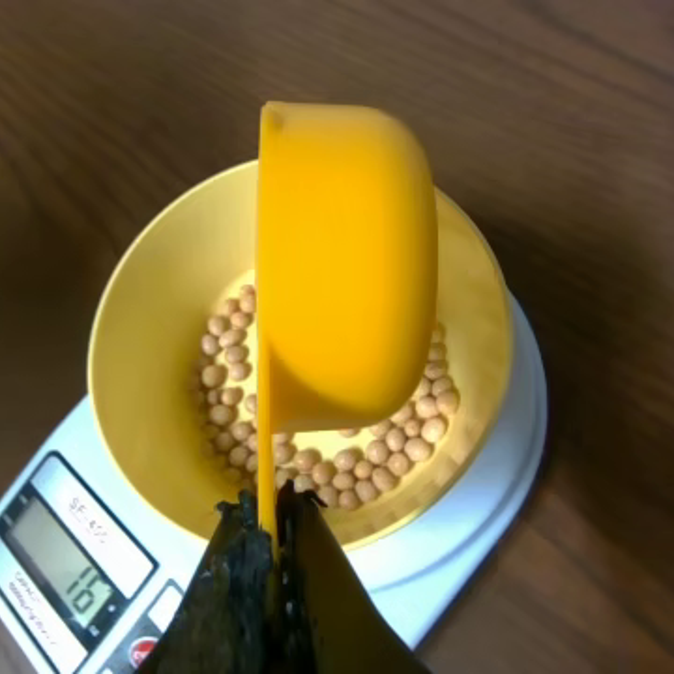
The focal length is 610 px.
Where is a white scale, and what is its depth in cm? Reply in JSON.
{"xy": [81, 562], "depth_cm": 22.8}
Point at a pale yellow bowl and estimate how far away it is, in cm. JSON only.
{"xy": [186, 268], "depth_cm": 20.4}
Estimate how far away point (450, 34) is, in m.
0.299
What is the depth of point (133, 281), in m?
0.194
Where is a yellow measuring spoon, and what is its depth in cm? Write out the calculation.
Pixel: (347, 216)
Opposite edges: (259, 319), (433, 325)
Apparent size = sqrt((433 - 259)**2 + (325 - 319)**2) = 174 px
True size ~ 3.0 cm
Depth = focal length * true size / apparent size = 610 * 3.0 / 174 = 10.5 cm
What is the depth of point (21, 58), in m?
0.391
